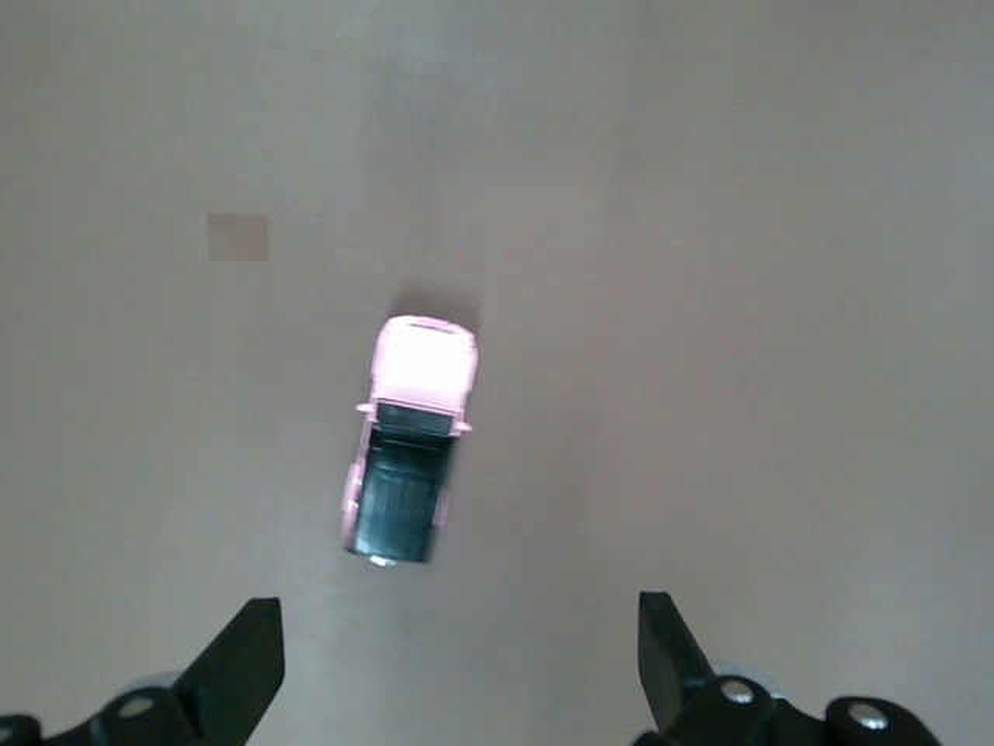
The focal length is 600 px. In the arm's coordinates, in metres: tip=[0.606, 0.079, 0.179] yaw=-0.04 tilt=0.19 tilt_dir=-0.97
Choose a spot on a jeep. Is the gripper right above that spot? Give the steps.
Jeep: pixel (407, 445)
Where the gripper would land: (448, 435)
Error right in the image ≈ -0.021 m
Error up in the image ≈ -0.003 m
Image right, in the arm's axes = (cos(yaw), sin(yaw)) = (cos(-0.04), sin(-0.04)) = (0.999, -0.040)
Image up, in the arm's axes = (-sin(yaw), cos(yaw)) = (0.040, 0.999)
Move = error right × image right + error up × image up = -0.021 × (0.999, -0.040) + (-0.003) × (0.040, 0.999) = (-0.021, -0.002) m
Goal = tip + move = (0.606, 0.079) + (-0.021, -0.002) = (0.585, 0.077) m
Length of the move = √((-0.021)² + (-0.002)²) = 0.021 m
Lined up (within 0.02 m)? 0.021 ≥ 0.02, so no
